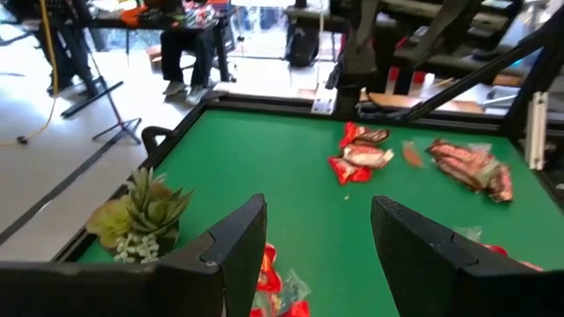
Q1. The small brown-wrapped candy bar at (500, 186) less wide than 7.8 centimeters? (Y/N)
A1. Y

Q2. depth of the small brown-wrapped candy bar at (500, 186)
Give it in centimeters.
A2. 47.9 centimeters

